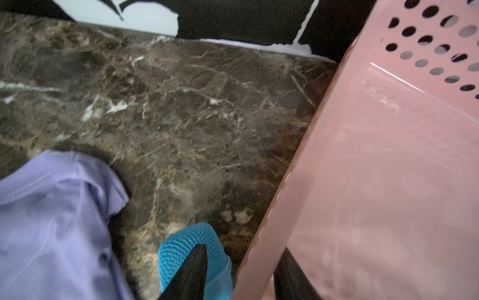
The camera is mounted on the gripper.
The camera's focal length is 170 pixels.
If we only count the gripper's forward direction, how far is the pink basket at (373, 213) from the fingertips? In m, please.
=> 0.051 m
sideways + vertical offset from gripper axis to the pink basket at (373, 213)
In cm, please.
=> right: 12.2 cm and down: 2.4 cm
